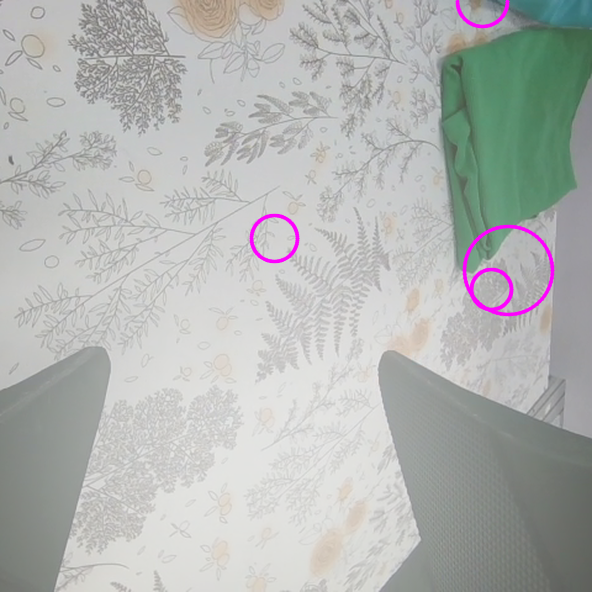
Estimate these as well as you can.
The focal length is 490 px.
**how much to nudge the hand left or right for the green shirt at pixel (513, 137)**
right by 10.1 inches

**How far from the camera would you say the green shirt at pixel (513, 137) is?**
17.9 inches

